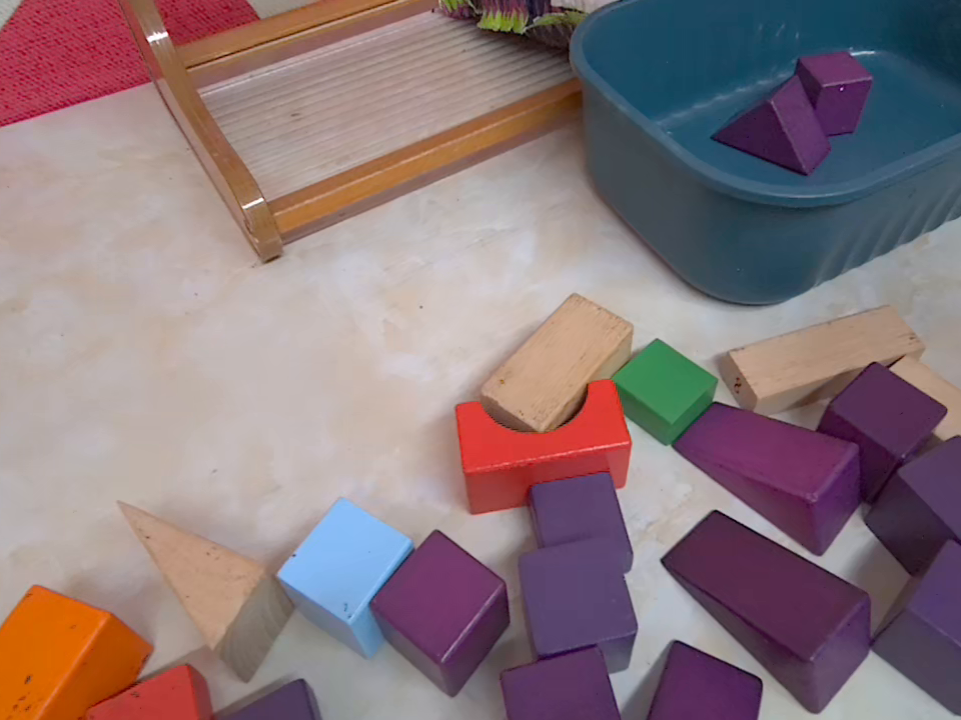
The true width of the purple brick at column 796, row 613 is 0.032 m.
Of the green cube and the purple brick at column 796, row 613, the one with the larger depth is the green cube.
